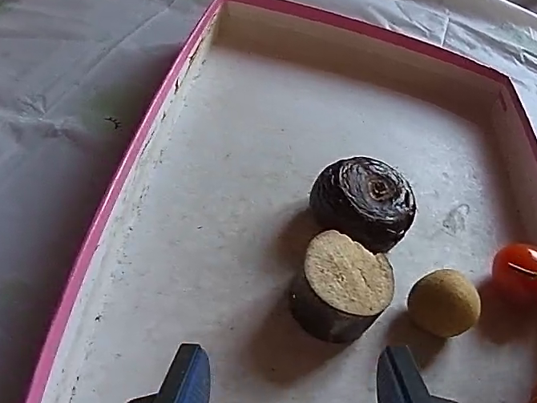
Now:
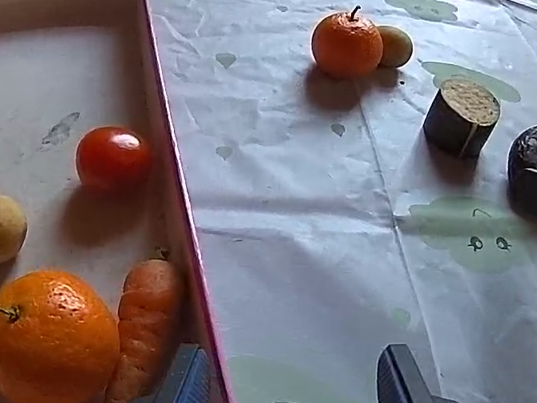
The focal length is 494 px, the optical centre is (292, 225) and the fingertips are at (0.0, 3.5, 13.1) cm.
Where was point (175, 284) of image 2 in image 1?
out of view
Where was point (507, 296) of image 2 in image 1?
out of view
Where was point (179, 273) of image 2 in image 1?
out of view
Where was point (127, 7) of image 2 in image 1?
[489, 110]
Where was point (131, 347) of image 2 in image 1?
out of view
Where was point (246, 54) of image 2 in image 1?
out of view
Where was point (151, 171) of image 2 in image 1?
out of view
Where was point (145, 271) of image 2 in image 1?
out of view
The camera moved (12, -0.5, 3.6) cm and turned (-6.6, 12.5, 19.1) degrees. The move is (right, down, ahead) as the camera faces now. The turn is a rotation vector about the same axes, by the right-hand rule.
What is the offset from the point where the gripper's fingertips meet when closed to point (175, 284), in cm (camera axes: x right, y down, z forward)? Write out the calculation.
Same point in image 1: out of view, so can't triangulate
Depth ≈ 14.4 cm
Right of the camera = (x − centre x) × depth / focal length = (175 − 292) × 14.4 / 494 = -3.4 cm
Down from the camera = (y − centre y) × depth / focal length = (284 − 225) × 14.4 / 494 = 1.7 cm
From the fingertips = (right, down, depth) − fingertips = (-3.4, 1.7, 14.4) − (0.0, 3.5, 13.1) = (-3.4, -1.8, 1.3) cm
Is that point where the fingertips would close? no
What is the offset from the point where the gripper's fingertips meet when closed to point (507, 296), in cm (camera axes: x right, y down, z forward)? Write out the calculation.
Same point in image 1: out of view, so can't triangulate
Depth ≈ 19.1 cm
Right of the camera ≈ 9.0 cm
Down from the camera ≈ 3.0 cm
From the fingertips = (right, down, depth) − fingertips = (9.0, 3.0, 19.1) − (0.0, 3.5, 13.1) = (9.0, -0.5, 6.0) cm
Is that point where the fingertips would close? no
